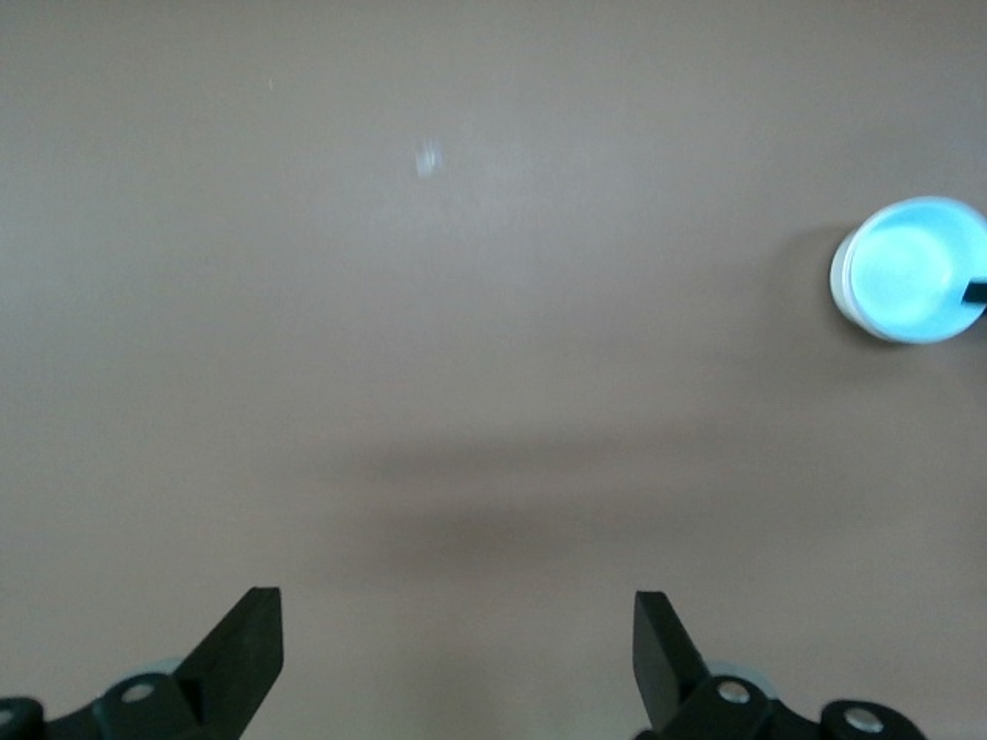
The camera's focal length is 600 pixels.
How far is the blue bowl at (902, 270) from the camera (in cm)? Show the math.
Real size ≈ 12.5 cm
Edges: (908, 201), (908, 343)
Size in the image = 343 − 201 = 142 px
Distance from the camera = focal length × real size / size in the image = 600 × 12.5 / 142 = 52.8 cm
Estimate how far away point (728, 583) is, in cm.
60.8
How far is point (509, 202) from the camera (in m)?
0.56
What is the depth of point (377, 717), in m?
0.64
